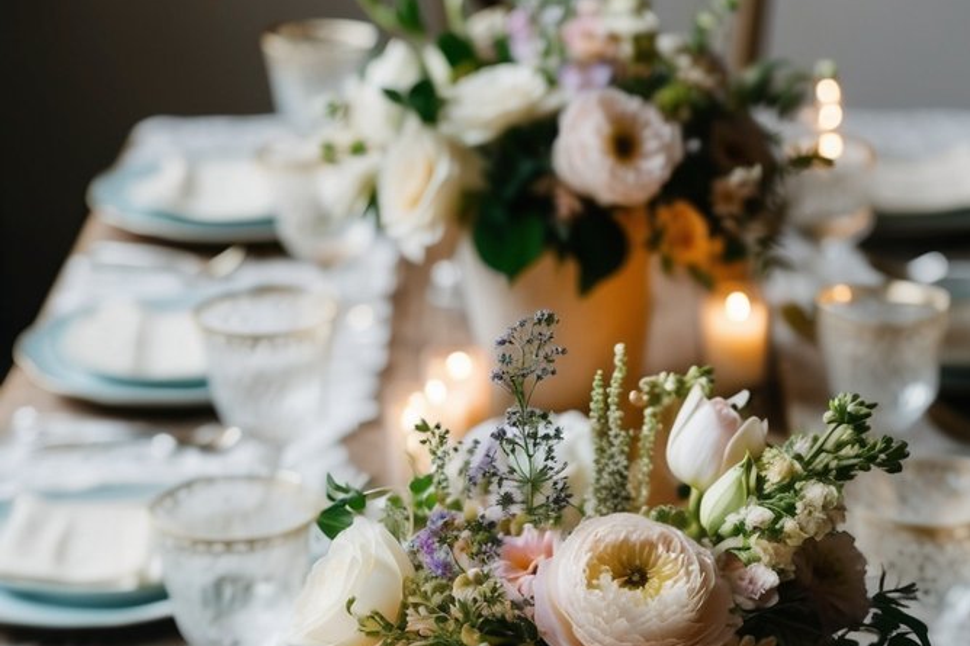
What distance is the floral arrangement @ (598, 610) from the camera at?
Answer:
1.09 metres
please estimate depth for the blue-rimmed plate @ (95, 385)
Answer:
1.89 metres
